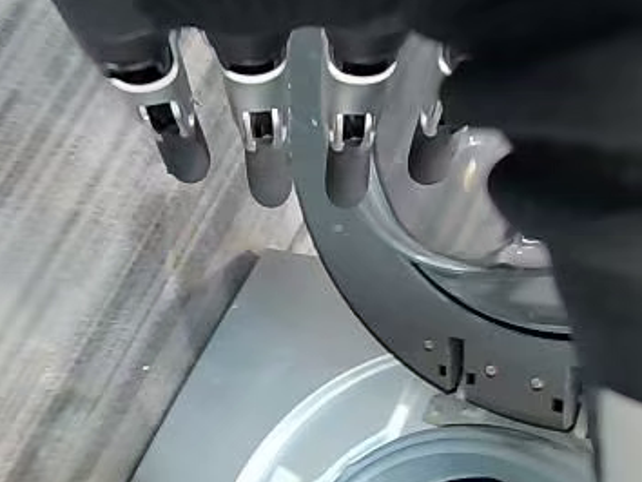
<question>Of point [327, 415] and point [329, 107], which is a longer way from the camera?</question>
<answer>point [327, 415]</answer>
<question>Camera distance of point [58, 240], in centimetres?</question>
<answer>54</answer>
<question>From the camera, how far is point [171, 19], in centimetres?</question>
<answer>8</answer>
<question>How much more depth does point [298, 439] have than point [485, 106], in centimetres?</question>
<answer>43</answer>
